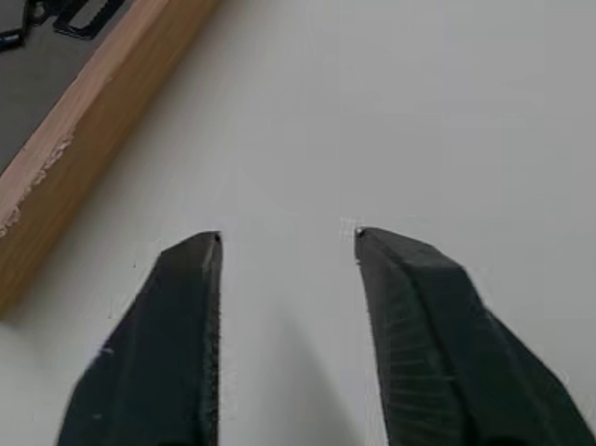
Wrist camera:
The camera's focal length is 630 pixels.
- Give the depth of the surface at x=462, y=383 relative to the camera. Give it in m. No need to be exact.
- 0.06m.
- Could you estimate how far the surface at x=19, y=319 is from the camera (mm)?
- It's about 149mm away.
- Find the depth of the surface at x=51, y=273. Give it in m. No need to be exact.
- The surface at x=51, y=273 sits about 0.15m away.
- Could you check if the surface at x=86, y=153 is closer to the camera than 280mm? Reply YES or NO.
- YES
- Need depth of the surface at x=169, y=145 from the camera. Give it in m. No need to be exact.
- Estimated at 0.17m.
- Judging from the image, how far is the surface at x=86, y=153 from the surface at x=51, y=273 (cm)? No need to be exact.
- Roughly 3cm.
